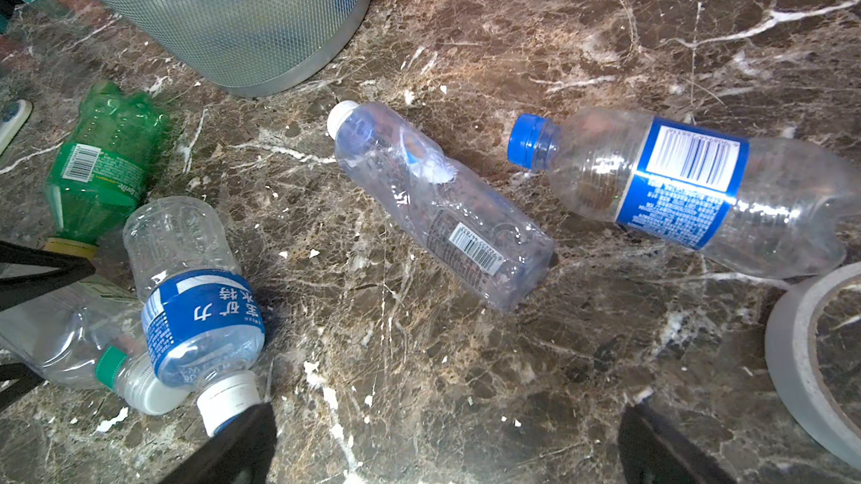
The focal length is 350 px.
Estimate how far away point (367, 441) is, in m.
0.22
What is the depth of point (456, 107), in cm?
28.0
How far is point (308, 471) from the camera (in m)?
0.22
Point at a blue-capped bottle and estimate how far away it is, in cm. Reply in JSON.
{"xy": [745, 199], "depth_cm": 15.2}
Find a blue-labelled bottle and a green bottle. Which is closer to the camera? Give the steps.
Blue-labelled bottle: pixel (444, 205), depth ~ 19.3 cm
Green bottle: pixel (114, 143), depth ~ 31.6 cm
Depths: 19.3 < 31.6
Closer: blue-labelled bottle
